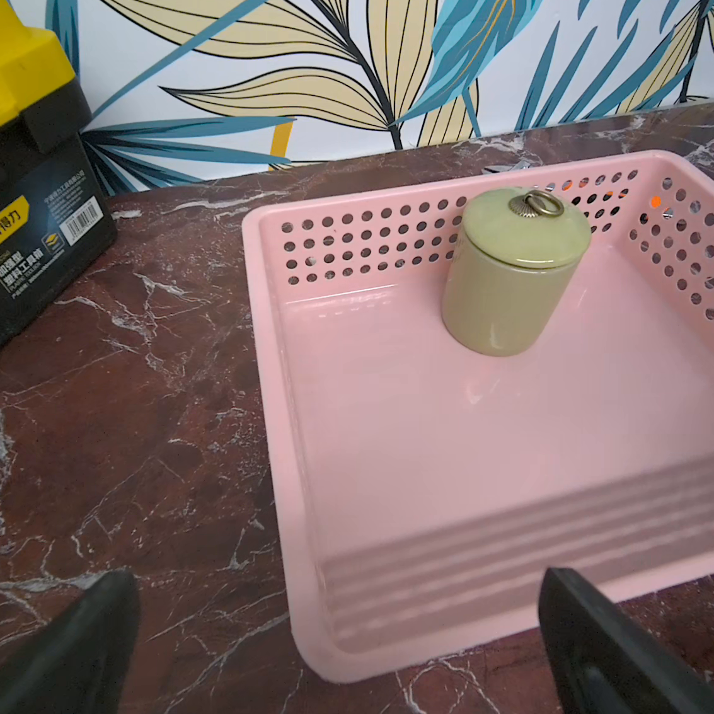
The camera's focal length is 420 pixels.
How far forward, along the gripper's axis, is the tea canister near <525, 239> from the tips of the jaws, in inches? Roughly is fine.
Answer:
8 inches
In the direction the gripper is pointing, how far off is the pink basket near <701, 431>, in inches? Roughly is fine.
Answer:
6 inches
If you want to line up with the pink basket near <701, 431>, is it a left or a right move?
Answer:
right
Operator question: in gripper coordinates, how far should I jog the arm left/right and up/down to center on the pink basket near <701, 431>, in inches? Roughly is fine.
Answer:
10 inches to the right, then 3 inches down
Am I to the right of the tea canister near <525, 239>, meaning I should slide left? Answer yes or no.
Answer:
no
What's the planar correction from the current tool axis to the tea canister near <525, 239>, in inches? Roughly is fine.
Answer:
4 inches to the right, then 1 inch up
